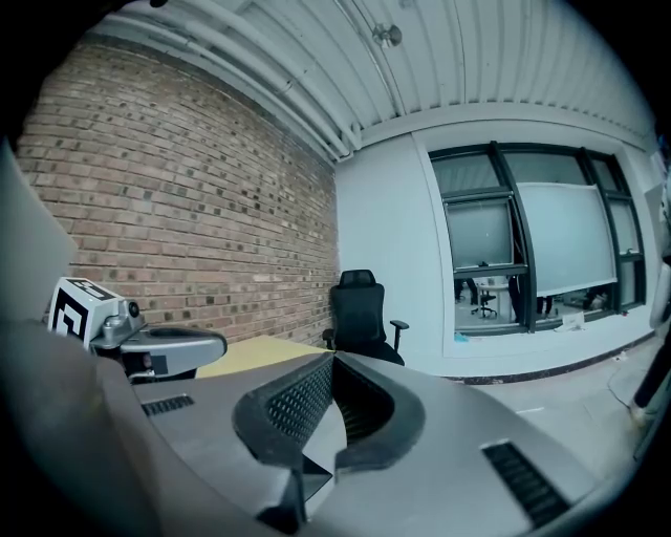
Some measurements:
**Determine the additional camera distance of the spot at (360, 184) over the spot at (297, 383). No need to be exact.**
1.6 m

